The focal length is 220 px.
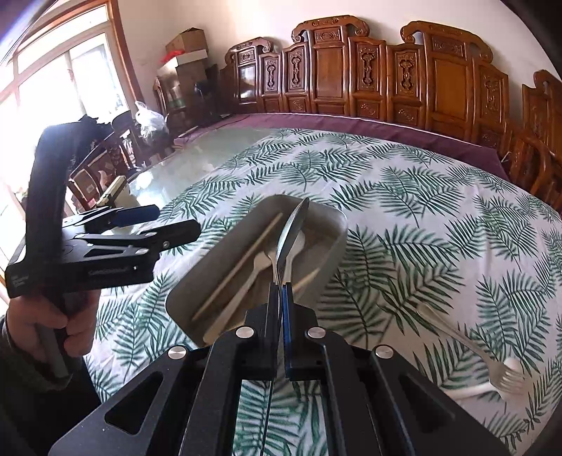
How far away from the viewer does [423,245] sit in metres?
0.25

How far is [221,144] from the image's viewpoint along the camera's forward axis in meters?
0.69

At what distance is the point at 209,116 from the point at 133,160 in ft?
2.37

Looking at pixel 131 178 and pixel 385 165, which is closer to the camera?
pixel 385 165

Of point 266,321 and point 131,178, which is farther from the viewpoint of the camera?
point 131,178

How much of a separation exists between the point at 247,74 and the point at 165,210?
4.970 feet

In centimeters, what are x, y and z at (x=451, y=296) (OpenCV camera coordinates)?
(20.3, 7.1, 18.9)

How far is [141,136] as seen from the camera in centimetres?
142.5

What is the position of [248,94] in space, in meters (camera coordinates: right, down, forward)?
(-0.245, -1.131, 1.434)

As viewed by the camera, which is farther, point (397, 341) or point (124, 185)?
point (124, 185)

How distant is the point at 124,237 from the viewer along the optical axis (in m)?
0.11

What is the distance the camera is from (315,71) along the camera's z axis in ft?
3.40

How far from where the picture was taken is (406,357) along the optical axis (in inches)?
6.34

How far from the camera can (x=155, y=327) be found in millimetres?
235

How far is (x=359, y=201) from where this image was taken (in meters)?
0.34

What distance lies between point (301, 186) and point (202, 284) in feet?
0.84

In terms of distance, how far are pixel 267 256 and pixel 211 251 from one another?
0.217 feet
